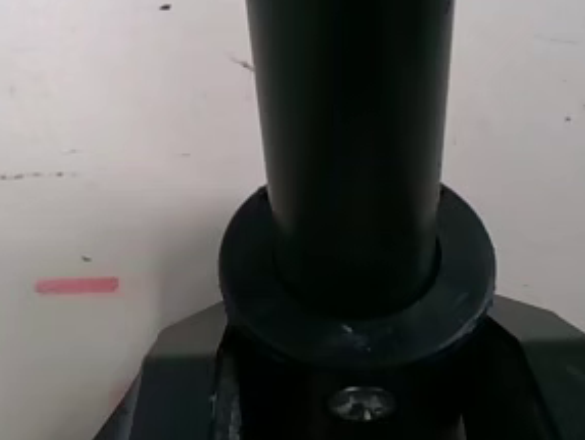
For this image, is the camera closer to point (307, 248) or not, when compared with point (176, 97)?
yes
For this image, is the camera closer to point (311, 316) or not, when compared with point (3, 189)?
yes
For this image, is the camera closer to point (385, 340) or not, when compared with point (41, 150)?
yes
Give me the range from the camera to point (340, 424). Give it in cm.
8.0 cm
